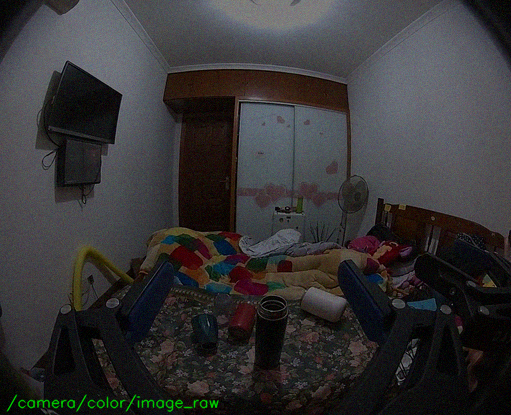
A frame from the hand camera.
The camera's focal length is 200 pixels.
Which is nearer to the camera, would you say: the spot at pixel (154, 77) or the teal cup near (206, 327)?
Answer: the teal cup near (206, 327)
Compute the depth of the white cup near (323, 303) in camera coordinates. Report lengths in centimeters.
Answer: 51.5 cm
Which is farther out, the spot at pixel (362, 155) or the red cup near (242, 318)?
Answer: the spot at pixel (362, 155)
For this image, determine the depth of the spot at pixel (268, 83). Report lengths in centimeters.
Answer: 222.1 cm
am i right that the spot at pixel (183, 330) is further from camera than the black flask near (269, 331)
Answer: yes
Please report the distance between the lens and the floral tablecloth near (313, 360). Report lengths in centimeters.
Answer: 36.6 cm
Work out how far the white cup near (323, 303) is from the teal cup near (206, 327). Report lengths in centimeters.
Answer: 34.6 cm
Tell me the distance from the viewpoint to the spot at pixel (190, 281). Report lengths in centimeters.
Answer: 81.5 cm
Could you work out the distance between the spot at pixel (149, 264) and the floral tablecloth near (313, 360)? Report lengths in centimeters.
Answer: 93.1 cm
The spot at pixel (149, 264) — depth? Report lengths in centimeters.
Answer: 93.4 cm
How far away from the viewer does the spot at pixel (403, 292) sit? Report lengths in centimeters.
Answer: 85.4 cm
